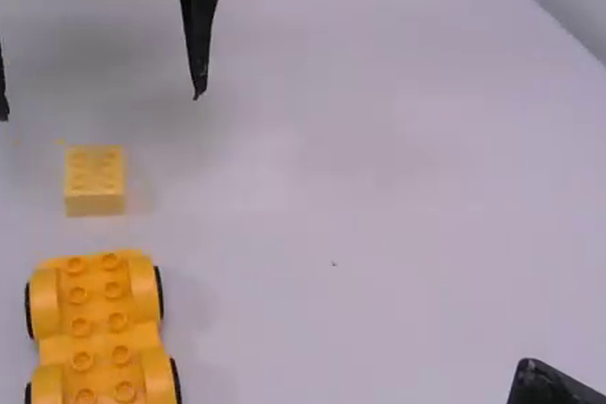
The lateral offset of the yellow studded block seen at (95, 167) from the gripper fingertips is 8.3 centimetres left.
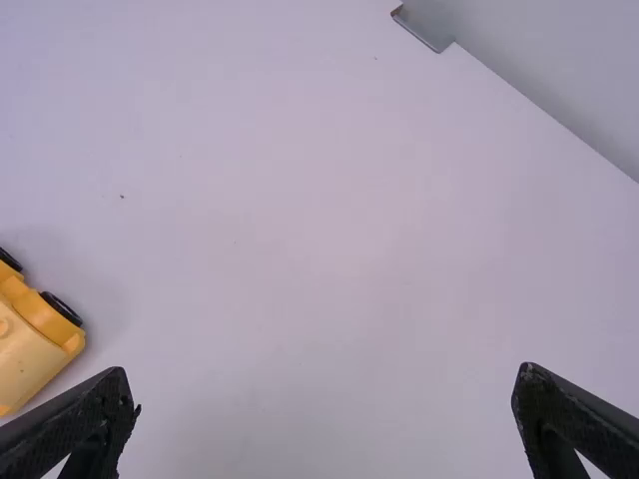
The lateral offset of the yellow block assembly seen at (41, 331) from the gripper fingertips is 13.9 centimetres left.
